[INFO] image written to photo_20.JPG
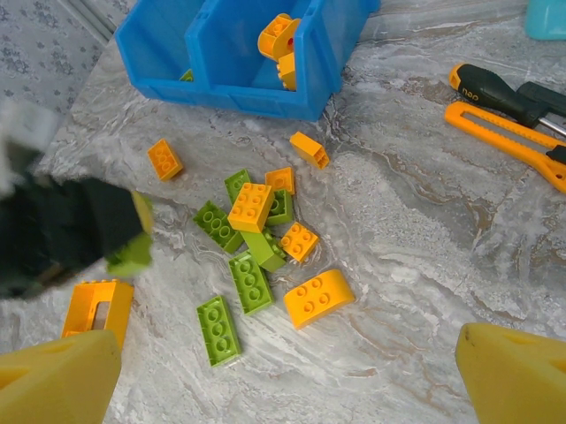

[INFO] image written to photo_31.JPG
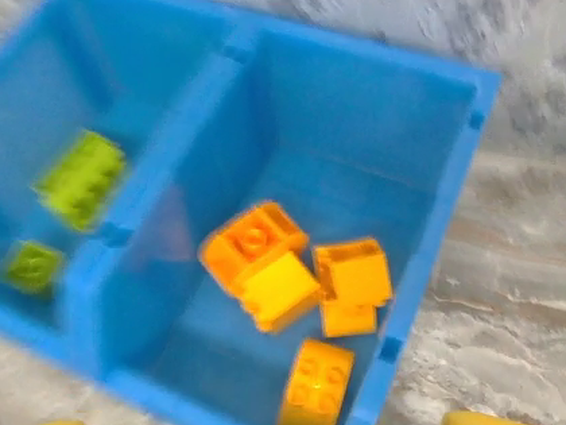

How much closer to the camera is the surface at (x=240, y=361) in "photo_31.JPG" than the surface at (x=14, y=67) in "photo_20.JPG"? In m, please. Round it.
0.29 metres

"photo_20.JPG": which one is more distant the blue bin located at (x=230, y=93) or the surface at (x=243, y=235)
the blue bin located at (x=230, y=93)

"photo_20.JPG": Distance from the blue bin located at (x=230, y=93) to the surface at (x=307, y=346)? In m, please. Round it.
0.30 metres

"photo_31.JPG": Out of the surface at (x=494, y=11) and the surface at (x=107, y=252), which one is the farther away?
the surface at (x=494, y=11)

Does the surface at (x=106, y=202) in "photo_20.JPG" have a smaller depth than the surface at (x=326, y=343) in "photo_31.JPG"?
yes

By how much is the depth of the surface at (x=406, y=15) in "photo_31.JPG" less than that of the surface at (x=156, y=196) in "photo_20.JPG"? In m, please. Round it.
0.13 metres

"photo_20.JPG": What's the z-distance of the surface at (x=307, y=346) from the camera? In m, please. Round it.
0.32 metres

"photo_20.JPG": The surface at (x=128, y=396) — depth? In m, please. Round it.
0.37 metres

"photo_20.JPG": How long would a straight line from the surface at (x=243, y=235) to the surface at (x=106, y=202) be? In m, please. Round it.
0.15 metres

